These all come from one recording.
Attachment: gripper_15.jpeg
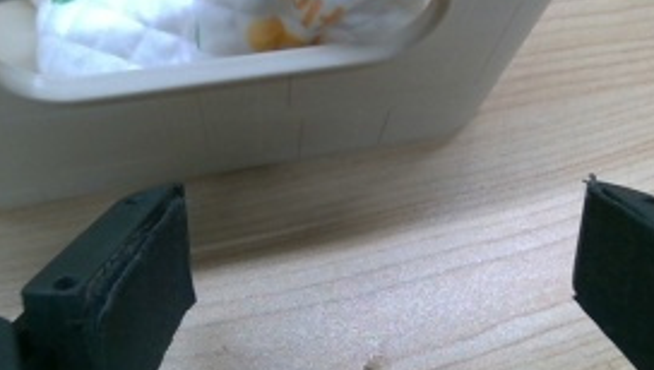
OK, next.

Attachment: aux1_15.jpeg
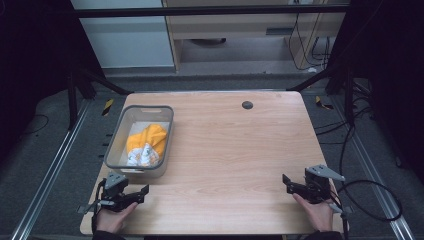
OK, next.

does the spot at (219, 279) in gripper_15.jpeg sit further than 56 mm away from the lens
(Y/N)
Y

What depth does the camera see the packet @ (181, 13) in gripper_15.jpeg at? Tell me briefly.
Close to 139 mm.

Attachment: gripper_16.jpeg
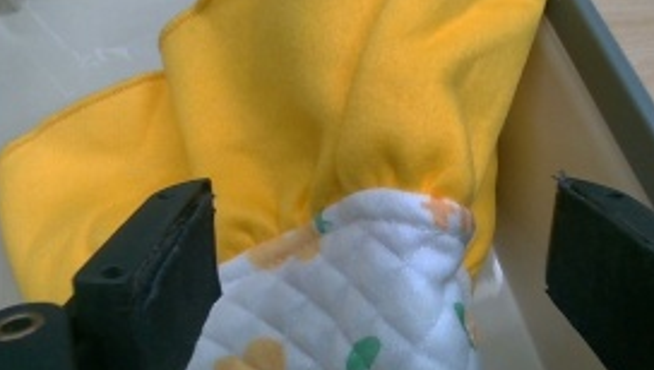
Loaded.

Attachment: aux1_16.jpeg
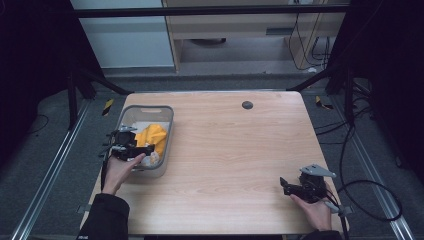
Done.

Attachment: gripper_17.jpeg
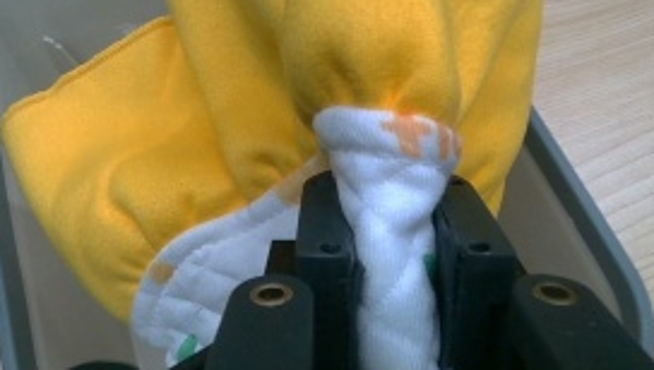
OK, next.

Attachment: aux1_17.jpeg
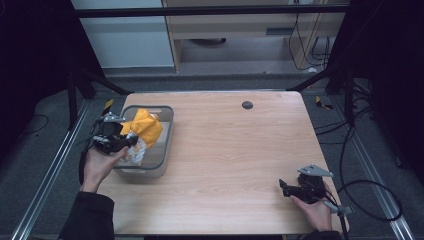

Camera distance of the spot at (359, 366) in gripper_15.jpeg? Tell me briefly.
131 mm, roughly.

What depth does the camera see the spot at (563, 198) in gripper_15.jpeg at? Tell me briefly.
162 mm.

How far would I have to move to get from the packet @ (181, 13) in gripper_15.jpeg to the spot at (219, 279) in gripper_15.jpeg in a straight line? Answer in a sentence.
My estimate is 72 mm.

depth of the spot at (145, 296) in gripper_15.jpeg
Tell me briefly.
Somewhere near 79 mm.

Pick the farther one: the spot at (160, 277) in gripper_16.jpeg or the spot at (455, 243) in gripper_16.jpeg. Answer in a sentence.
The spot at (455, 243) in gripper_16.jpeg is further.

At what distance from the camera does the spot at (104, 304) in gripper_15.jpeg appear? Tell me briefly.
Estimated at 67 mm.

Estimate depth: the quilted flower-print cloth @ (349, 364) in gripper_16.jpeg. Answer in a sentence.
It's roughly 109 mm from the lens.

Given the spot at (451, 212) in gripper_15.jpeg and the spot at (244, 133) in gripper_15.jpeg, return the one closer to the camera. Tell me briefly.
The spot at (244, 133) in gripper_15.jpeg, it seems.

